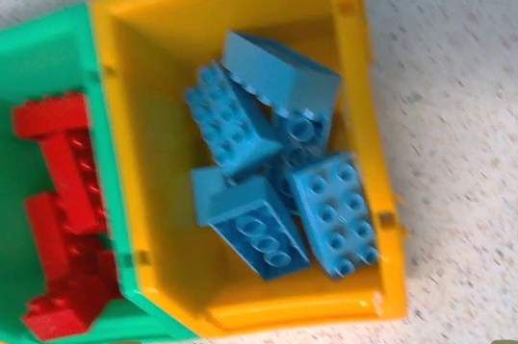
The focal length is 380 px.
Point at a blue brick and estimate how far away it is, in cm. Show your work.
Position in the image: (325, 187)
Edges: (318, 162), (354, 270)
Size in pixels = sqrt((354 - 318)^2 + (270 - 162)^2) = 114 px
Physical size: about 6.1 cm
Distance from the camera = focal length * physical size / size in pixels = 380 * 6.1 / 114 = 20.3 cm
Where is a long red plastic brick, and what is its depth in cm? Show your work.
Position in the image: (37, 119)
Edges: (46, 98), (53, 132)
Size in pixels = sqrt((53 - 46)^2 + (132 - 98)^2) = 35 px
Physical size: about 2.2 cm
Distance from the camera = focal length * physical size / size in pixels = 380 * 2.2 / 35 = 23.9 cm
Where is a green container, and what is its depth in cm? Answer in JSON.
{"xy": [48, 53], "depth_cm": 19.5}
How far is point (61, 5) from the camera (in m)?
0.268
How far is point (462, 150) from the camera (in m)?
0.217
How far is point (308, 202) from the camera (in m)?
0.191
